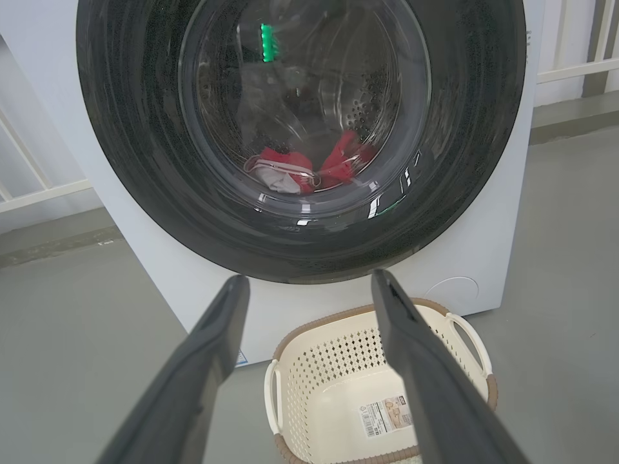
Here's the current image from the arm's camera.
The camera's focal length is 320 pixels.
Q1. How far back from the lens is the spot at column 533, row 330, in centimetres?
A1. Relative to the camera, the spot at column 533, row 330 sits at a depth of 54.1 centimetres.

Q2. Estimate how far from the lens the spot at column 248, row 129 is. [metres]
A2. The z-distance from the camera to the spot at column 248, row 129 is 0.449 metres.

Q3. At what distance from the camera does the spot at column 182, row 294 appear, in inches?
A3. Along the camera's viewing axis, the spot at column 182, row 294 is 19.3 inches out.

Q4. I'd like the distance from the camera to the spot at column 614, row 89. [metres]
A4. The spot at column 614, row 89 sits 1.108 metres from the camera.

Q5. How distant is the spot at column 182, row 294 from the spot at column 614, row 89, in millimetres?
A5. A straight line from the spot at column 614, row 89 to the spot at column 182, row 294 would be 1638 millimetres long.

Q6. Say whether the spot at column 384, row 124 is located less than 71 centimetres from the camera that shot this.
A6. Yes.

